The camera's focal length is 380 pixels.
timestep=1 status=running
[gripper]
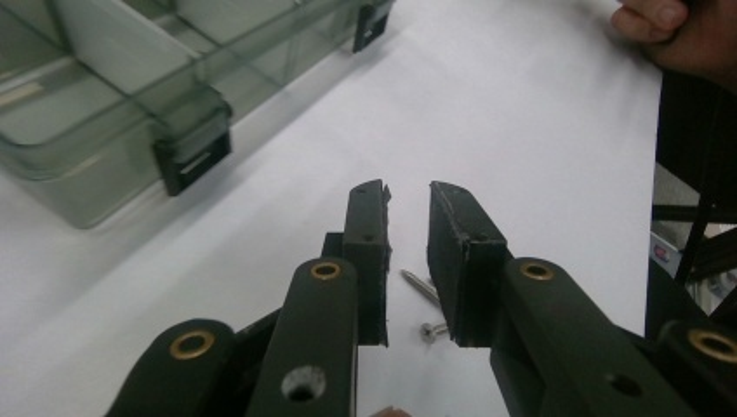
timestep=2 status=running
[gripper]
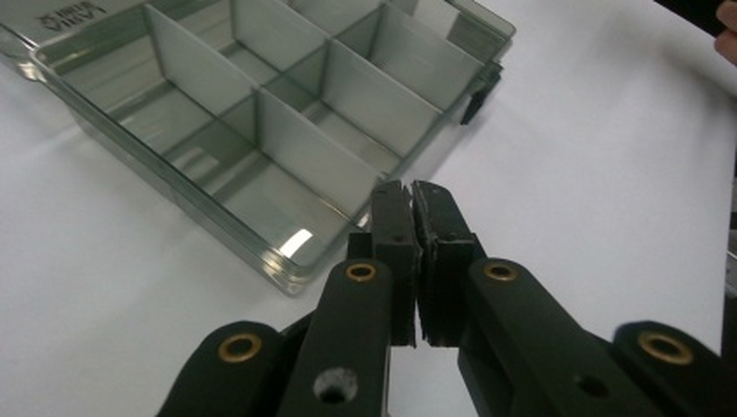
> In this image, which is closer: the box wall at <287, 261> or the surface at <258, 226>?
the box wall at <287, 261>
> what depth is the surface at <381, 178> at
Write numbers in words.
fourteen centimetres
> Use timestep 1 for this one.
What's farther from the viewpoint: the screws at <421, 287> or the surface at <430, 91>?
the surface at <430, 91>
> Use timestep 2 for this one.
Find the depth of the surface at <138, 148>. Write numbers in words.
thirteen centimetres
